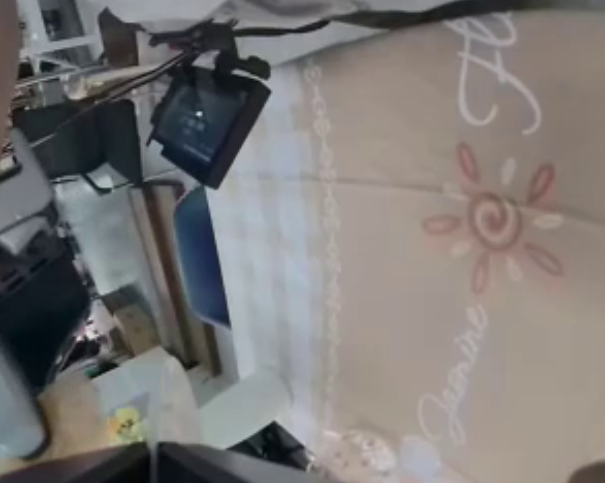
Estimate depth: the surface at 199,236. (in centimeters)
74.9 centimeters from the camera.

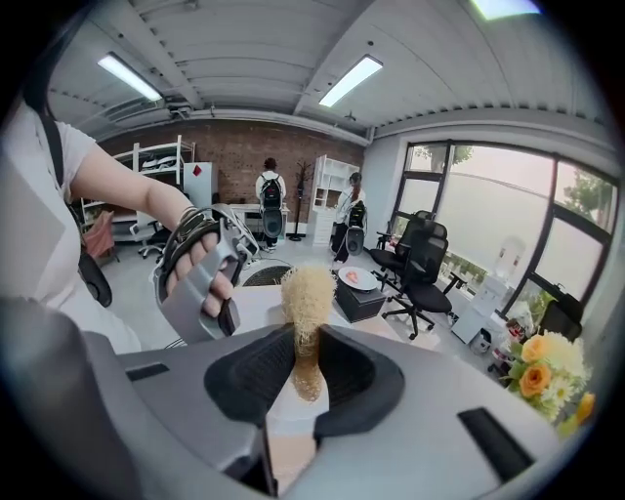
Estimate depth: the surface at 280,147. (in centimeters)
271.3 centimeters from the camera.

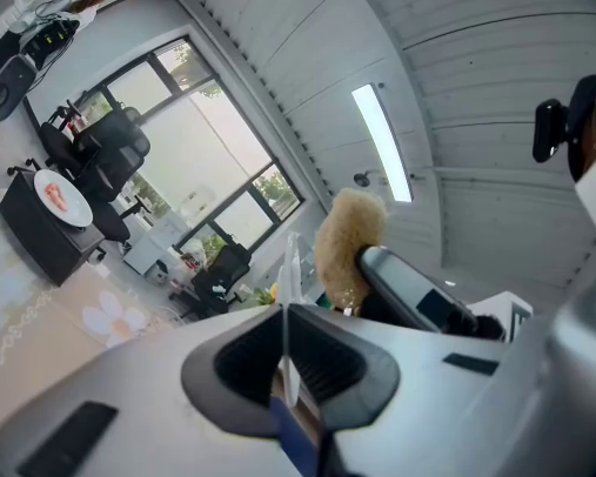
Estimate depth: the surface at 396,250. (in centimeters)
307.0 centimeters from the camera.

